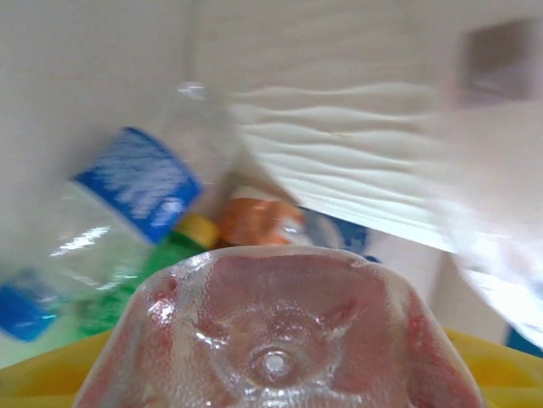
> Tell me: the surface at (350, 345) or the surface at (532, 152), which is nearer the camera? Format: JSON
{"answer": "surface at (350, 345)"}
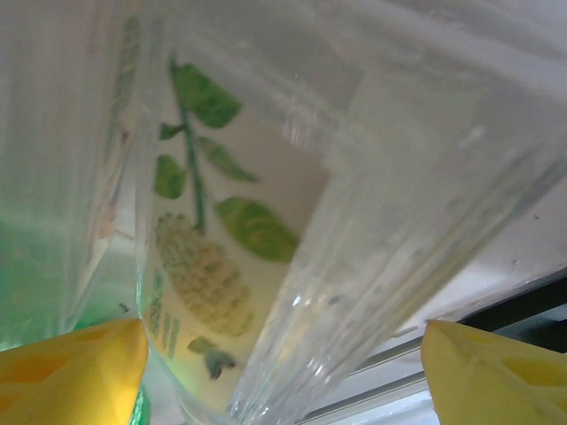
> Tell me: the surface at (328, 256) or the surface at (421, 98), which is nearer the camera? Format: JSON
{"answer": "surface at (421, 98)"}
